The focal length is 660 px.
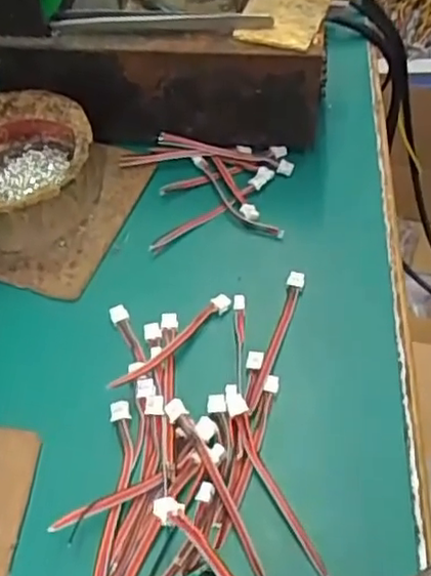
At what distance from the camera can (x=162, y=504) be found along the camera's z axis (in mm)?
222

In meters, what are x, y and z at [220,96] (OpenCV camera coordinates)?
(0.003, -0.102, 0.347)

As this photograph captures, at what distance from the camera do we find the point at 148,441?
28.2 centimetres

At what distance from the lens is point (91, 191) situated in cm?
34.8

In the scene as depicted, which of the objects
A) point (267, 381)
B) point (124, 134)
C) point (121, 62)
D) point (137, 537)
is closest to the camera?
point (137, 537)

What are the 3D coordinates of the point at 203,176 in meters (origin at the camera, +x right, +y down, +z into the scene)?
(-0.007, -0.062, 0.367)

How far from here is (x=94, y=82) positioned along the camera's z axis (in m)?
0.346

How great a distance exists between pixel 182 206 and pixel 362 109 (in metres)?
0.177

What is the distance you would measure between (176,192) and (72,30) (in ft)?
0.332

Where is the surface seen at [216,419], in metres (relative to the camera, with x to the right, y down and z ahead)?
(0.000, 0.055, 0.287)

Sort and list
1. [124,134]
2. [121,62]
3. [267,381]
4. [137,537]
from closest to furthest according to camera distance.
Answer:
[137,537]
[267,381]
[121,62]
[124,134]

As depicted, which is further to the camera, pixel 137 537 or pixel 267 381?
pixel 267 381

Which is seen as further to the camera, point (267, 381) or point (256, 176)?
point (256, 176)

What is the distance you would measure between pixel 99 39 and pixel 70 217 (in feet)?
0.306

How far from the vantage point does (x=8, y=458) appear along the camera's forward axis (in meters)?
0.282

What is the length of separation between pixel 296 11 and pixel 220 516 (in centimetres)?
24.2

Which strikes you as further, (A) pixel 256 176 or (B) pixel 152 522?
(A) pixel 256 176

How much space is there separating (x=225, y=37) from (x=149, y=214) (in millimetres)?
100

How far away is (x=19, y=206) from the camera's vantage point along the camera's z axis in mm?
313

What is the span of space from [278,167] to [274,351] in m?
0.114

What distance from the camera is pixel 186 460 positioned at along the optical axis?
0.909 ft

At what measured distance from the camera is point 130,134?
1.240 feet

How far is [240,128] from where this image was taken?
1.202 ft
